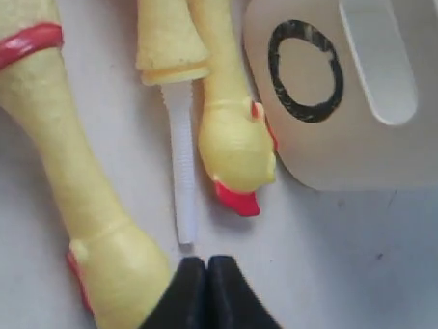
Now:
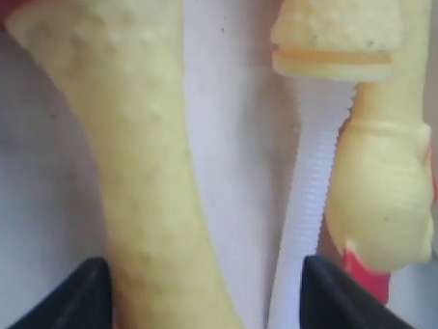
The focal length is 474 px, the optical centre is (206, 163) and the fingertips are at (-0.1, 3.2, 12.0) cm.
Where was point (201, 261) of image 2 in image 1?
[99, 185]
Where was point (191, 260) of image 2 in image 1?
[92, 186]
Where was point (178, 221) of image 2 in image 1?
[82, 167]
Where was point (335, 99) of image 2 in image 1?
[180, 92]
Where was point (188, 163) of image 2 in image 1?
[82, 138]
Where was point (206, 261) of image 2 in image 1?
[103, 186]
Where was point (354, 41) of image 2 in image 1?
[173, 60]
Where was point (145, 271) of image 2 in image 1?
[69, 194]
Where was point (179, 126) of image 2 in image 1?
[74, 120]
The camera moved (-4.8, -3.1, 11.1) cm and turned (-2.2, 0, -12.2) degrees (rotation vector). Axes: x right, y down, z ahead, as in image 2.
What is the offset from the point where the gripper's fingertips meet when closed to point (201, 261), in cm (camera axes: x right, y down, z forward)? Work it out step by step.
Same point in image 1: (99, 185)
Lens distortion: small
Without the rotation = (99, 185) rotated by (2.2, 0, 12.2) degrees = (99, 144)
Parallax in y = 144 - 261 = -117 px
Pixels from centre = 144 - 163 = -19 px
Depth = (focal length * move down - pixels from centre * move ahead) / parallax = (474 * (-3.1) - (-19) * 11.1) / (-117) = (-1469.4 - (-210.9)) / (-117) = -1258.5 / (-117) = 10.8 cm
Right of the camera = (x - centre x) * depth / focal length = (201 - 206) * 10.8 / 474 = -0.1 cm
Down from the camera = (y - centre y) * depth / focal length = (261 - 163) * 10.8 / 474 = 2.2 cm
Offset = (right, down, depth) - fingertips = (-0.1, 2.2, 10.8) - (-0.1, 3.2, 12.0) = (0.0, -1.0, -1.2) cm
Would closing now pinch that exact spot? maybe
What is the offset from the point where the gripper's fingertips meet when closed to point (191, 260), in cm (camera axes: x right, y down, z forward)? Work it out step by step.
Same point in image 1: (92, 186)
Lens distortion: small
Without the rotation = (92, 186) rotated by (2.2, 0, 12.2) degrees = (92, 143)
Parallax in y = 143 - 260 = -117 px
Pixels from centre = 143 - 163 = -20 px
Depth = (focal length * move down - pixels from centre * move ahead) / parallax = (474 * (-3.1) - (-20) * 11.1) / (-117) = (-1469.4 - (-222)) / (-117) = -1247.4 / (-117) = 10.7 cm
Right of the camera = (x - centre x) * depth / focal length = (191 - 206) * 10.7 / 474 = -0.3 cm
Down from the camera = (y - centre y) * depth / focal length = (260 - 163) * 10.7 / 474 = 2.2 cm
Offset = (right, down, depth) - fingertips = (-0.3, 2.2, 10.7) - (-0.1, 3.2, 12.0) = (-0.2, -1.0, -1.3) cm
Would closing now pinch that exact spot? maybe
